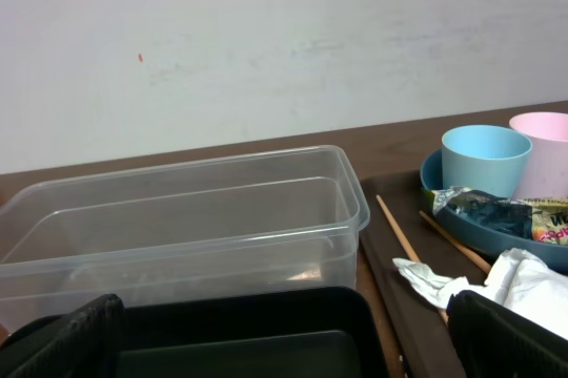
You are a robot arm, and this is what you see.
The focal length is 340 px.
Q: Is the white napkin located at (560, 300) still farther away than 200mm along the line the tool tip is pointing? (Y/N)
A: N
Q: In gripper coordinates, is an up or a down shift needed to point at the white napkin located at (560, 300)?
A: down
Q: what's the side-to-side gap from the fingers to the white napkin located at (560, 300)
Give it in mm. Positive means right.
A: 193
